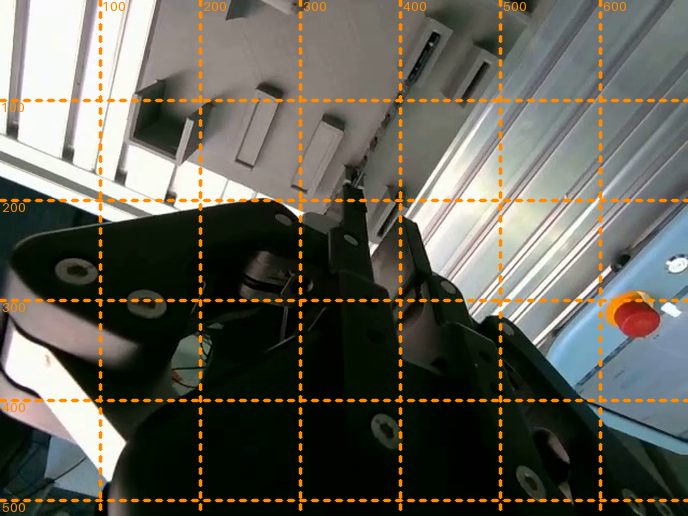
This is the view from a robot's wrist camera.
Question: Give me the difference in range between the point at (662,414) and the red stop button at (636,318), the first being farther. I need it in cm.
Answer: About 8.9 cm.

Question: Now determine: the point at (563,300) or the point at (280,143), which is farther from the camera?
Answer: The more distant is the point at (563,300).

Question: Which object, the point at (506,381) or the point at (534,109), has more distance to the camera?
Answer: The point at (534,109) is deeper.

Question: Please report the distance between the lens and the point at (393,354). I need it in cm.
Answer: Roughly 8.5 cm.

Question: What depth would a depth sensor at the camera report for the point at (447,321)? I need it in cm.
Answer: It's roughly 10.8 cm from the lens.

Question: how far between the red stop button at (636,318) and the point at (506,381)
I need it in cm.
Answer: Just about 30.4 cm.

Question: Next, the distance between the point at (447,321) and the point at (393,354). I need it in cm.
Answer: Straight line: 2.9 cm.

